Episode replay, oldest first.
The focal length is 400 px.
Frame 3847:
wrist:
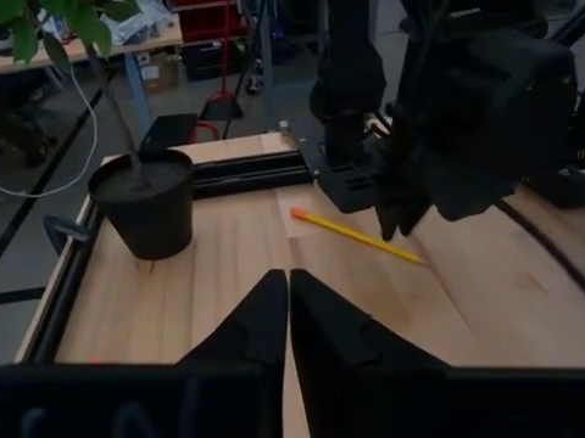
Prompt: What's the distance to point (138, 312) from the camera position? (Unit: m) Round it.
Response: 0.40

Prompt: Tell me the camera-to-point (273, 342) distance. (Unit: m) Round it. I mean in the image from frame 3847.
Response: 0.07

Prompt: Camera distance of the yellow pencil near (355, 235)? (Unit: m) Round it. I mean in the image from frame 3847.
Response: 0.48

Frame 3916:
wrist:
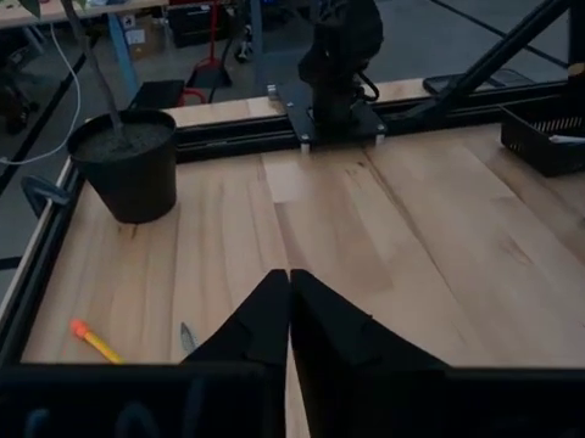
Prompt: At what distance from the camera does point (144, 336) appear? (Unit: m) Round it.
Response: 0.34

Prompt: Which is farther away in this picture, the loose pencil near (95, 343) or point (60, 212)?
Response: point (60, 212)

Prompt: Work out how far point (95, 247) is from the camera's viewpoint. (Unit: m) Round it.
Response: 0.42

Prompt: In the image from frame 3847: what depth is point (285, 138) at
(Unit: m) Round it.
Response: 0.70

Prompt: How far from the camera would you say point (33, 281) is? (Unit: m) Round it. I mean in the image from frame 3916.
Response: 0.36

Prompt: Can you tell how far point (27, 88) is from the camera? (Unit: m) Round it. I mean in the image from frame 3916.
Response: 2.89

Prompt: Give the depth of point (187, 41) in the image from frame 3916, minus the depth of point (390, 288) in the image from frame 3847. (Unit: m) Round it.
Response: 2.97

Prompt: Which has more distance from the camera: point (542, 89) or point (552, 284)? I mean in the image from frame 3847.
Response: point (552, 284)

